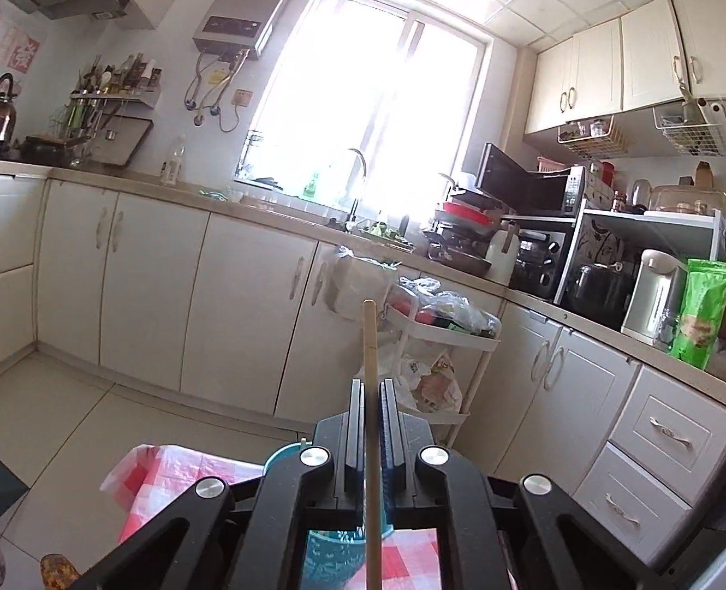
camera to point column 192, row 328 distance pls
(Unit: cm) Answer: 106 cm
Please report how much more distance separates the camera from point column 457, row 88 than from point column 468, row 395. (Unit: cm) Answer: 57 cm
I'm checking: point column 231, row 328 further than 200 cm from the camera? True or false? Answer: false
